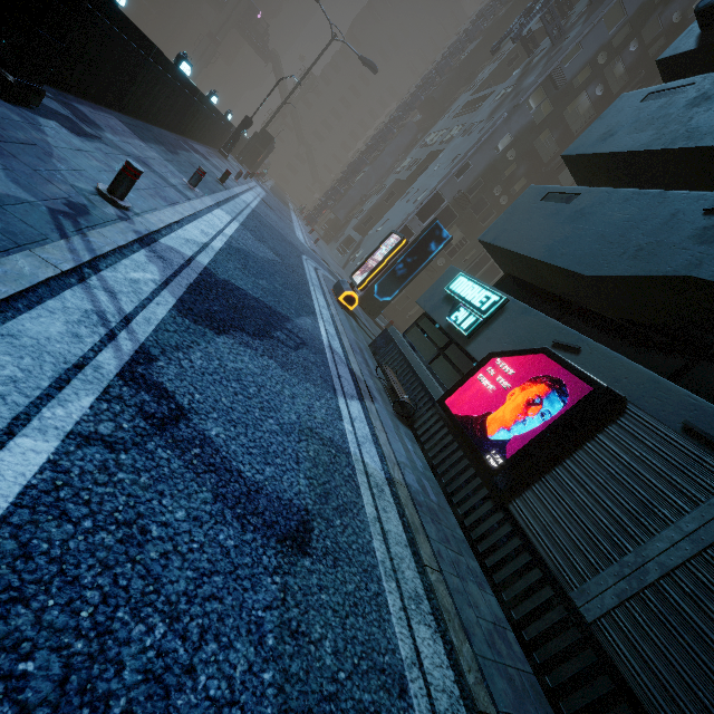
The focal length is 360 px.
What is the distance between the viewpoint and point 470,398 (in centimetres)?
699

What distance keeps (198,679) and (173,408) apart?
71.2 inches

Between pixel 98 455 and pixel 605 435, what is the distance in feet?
18.3

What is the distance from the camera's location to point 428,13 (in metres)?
74.0

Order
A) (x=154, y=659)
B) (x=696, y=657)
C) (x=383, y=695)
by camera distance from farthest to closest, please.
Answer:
(x=696, y=657), (x=383, y=695), (x=154, y=659)

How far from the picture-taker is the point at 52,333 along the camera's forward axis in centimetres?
258

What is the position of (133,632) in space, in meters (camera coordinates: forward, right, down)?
(1.65, -1.03, 1.27)

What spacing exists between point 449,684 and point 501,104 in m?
30.2

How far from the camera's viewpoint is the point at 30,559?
61.9 inches

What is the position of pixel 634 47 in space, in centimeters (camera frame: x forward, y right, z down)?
(2394, 1859, -2076)

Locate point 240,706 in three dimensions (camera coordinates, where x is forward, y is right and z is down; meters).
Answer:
(1.74, -0.57, 1.70)

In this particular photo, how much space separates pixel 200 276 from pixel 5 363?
3544mm

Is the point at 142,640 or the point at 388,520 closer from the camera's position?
the point at 142,640

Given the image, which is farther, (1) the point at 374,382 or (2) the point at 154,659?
(1) the point at 374,382

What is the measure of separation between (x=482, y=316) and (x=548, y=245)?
212 cm

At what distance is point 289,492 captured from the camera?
3213mm

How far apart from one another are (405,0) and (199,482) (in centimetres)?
10155

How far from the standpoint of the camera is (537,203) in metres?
9.24

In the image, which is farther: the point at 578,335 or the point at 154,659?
the point at 578,335

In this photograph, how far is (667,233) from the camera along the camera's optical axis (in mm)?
5953

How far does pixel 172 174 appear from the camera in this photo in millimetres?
9125

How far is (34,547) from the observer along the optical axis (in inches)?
63.4

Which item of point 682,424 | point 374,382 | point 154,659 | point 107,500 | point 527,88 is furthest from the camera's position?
point 527,88
